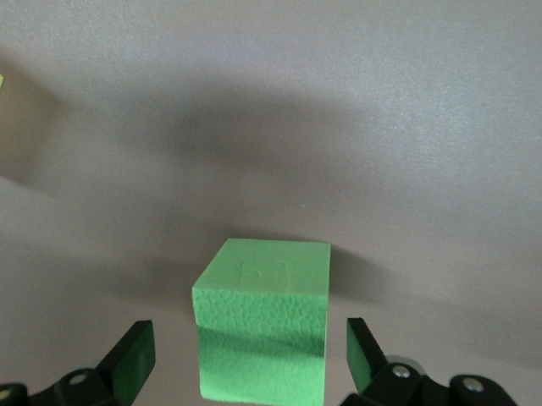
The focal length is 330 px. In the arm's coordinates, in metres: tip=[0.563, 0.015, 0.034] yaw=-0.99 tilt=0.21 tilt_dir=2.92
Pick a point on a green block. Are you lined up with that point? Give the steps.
Green block: at (260, 295)
Going straight down, the gripper lands at: (251, 323)
Gap right in the picture: about 0.009 m
Gap up in the picture: about 0.030 m
Picture right, in the arm's axes = (cos(yaw), sin(yaw)) = (cos(-0.99), sin(-0.99)) = (0.549, -0.836)
Picture up, in the arm's axes = (-sin(yaw), cos(yaw)) = (0.836, 0.549)
Move = gap right * picture right + gap up * picture up = 0.009 * (0.549, -0.836) + 0.030 * (0.836, 0.549) = (0.030, 0.009) m
Goal = tip + move = (0.563, 0.015) + (0.030, 0.009) = (0.593, 0.024) m
Distance to move = sqrt(0.030^2 + 0.009^2) = 0.031 m
Lined up (within 0.02 m)? 0.031 >= 0.02, so no
